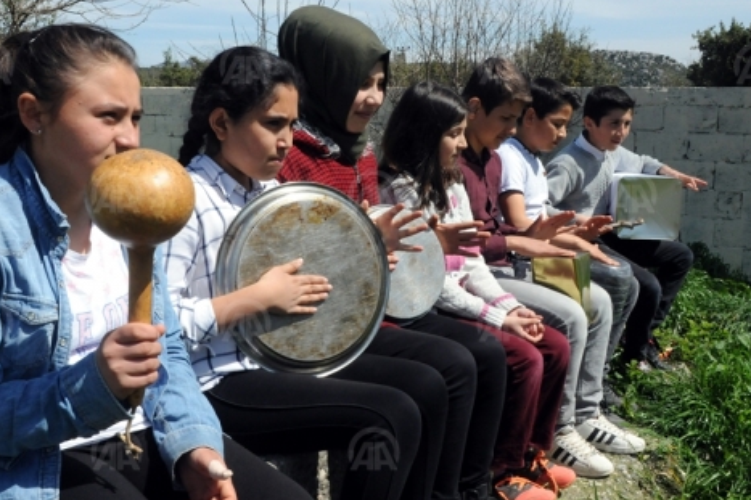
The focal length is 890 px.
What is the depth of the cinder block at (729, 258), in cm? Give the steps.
Edge pixels: (710, 250), (743, 250)
Physical size ~ 30.7 cm
Size in the image = 743 - 710 = 33 px
Distance = focal length * physical size / size in the image = 890 * 30.7 / 33 = 828.0 cm
